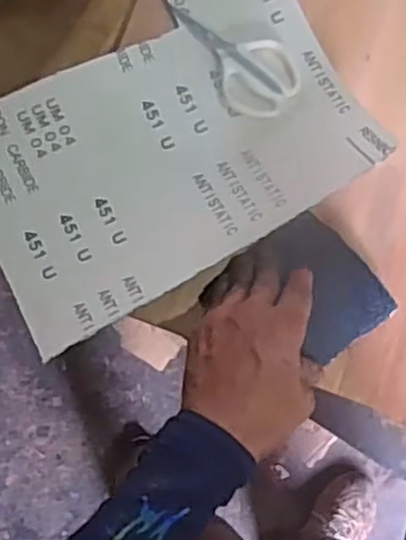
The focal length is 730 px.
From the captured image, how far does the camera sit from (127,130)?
59.1 centimetres

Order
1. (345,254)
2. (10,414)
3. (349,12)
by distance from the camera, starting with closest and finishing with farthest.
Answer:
1. (345,254)
2. (349,12)
3. (10,414)

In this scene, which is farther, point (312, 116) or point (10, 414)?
point (10, 414)

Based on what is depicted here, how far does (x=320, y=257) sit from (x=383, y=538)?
927mm

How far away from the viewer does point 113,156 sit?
0.586 metres

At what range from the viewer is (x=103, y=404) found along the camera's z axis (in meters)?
1.351

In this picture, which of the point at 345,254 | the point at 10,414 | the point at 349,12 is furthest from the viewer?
the point at 10,414

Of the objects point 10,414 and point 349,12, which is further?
point 10,414

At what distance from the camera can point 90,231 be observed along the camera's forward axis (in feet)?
1.877

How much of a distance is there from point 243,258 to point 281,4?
21.1cm

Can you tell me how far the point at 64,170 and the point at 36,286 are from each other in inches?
3.70

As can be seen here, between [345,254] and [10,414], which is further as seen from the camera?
[10,414]

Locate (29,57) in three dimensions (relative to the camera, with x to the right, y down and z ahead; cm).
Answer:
(-13.9, -16.9, 61.6)

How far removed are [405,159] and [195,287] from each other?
20.1 centimetres

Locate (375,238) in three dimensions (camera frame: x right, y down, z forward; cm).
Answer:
(13.8, -2.4, 58.4)

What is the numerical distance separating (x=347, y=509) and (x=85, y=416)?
1.689 ft

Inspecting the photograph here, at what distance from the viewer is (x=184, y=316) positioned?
0.565 metres

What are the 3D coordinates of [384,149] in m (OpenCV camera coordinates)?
(0.133, -0.087, 0.542)

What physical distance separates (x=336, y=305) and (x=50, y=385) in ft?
2.996

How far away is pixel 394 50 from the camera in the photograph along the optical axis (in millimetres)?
614

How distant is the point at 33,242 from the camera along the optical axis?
1.868 feet

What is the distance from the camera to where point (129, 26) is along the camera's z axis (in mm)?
611

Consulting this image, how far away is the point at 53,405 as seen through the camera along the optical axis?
1352mm
